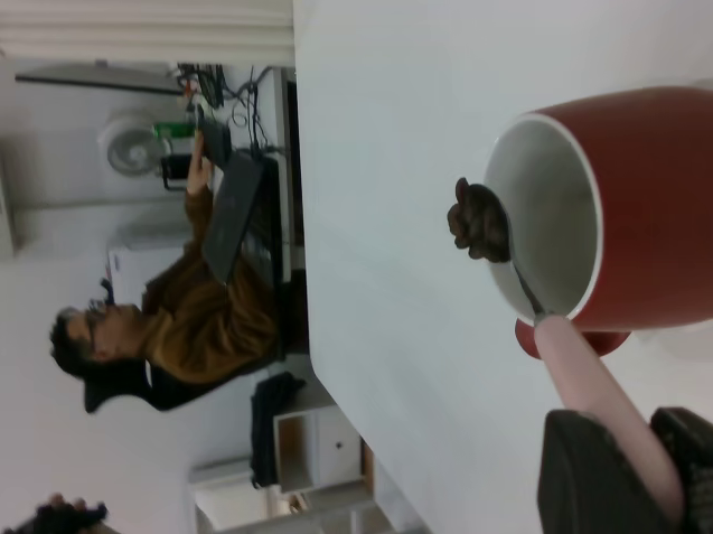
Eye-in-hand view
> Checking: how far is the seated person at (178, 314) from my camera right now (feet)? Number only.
6.3
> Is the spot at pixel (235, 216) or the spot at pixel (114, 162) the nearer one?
spot at pixel (235, 216)
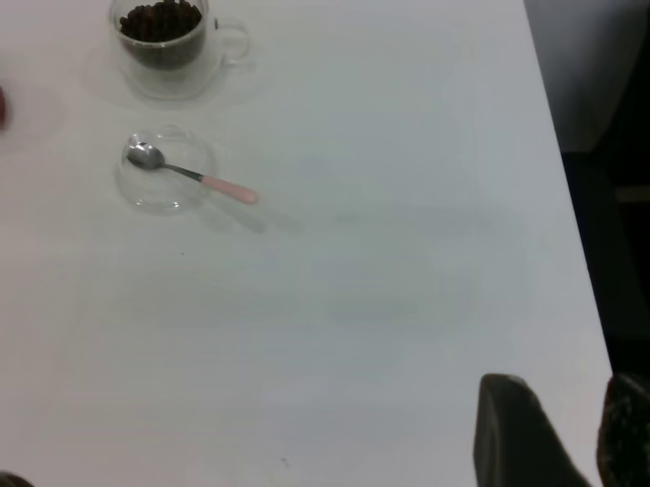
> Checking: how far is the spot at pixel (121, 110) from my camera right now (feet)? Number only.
1.9
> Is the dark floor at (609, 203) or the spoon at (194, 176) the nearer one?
spoon
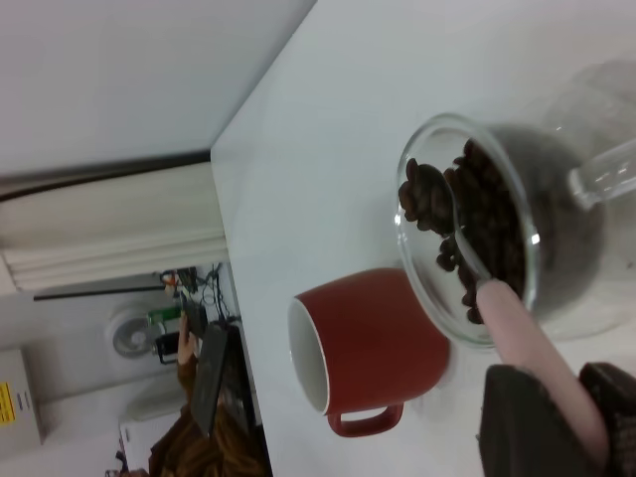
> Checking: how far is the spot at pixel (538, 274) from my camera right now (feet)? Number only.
0.6
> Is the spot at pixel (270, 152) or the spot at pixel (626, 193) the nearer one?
spot at pixel (626, 193)
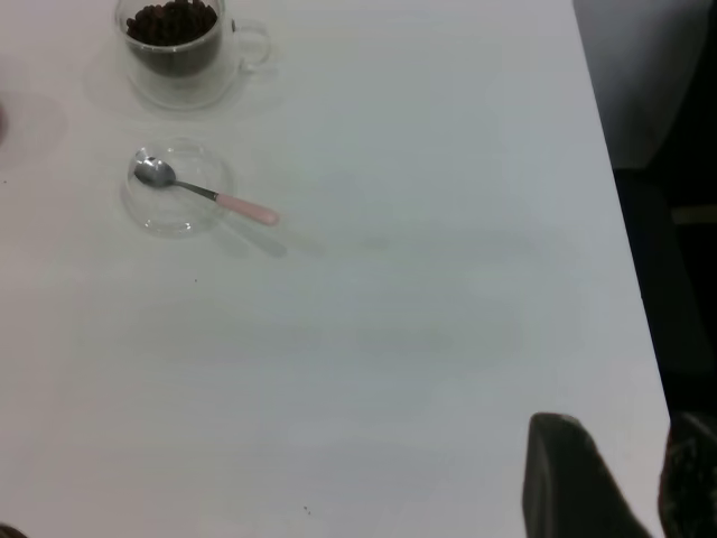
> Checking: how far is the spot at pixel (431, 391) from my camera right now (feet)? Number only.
1.6
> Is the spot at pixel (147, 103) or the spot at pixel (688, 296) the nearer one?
spot at pixel (147, 103)
